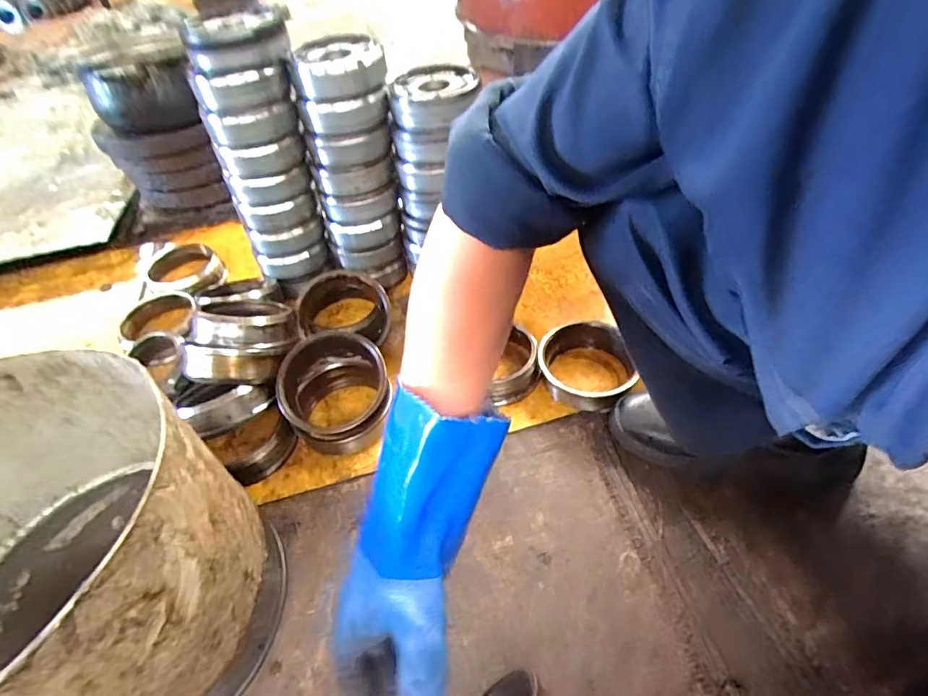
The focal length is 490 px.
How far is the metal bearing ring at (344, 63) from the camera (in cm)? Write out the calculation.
Edge pixels: (291, 68), (387, 68)
Actual span ≈ 13.1 cm
Span in the image = 387 - 291 = 96 px
Depth = focal length × actual span / span in the image = 490 × 13.1 / 96 = 66.9 cm
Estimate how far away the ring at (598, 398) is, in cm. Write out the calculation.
Edge pixels: (539, 367), (634, 367)
Actual span ≈ 13.0 cm
Span in the image = 634 - 539 = 95 px
Depth = focal length × actual span / span in the image = 490 × 13.0 / 95 = 67.1 cm
